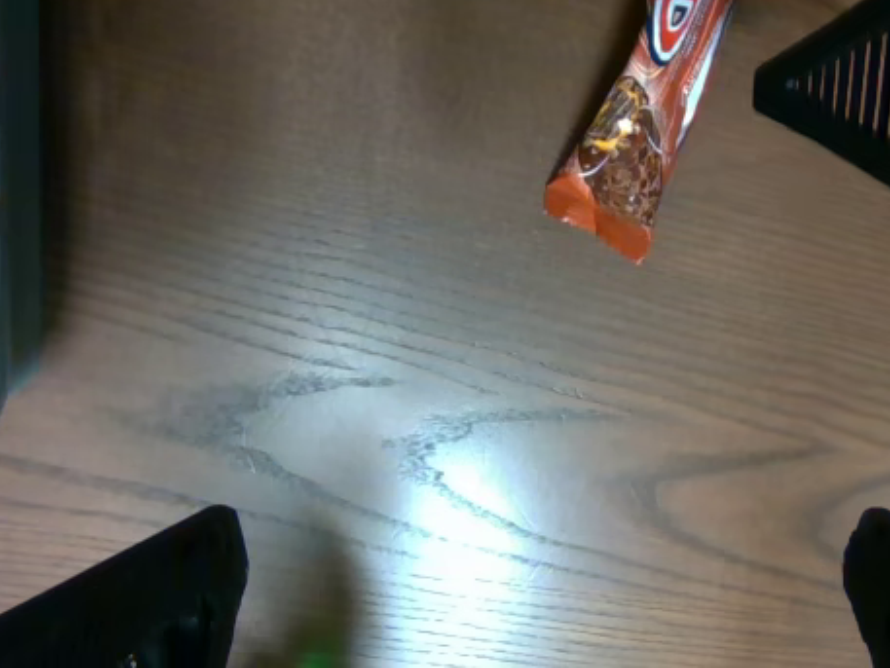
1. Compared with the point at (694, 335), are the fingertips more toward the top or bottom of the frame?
bottom
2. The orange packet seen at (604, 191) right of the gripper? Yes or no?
yes
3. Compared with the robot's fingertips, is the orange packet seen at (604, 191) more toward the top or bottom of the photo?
top
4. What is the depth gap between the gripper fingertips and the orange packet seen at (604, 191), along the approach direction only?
approximately 17.8 cm
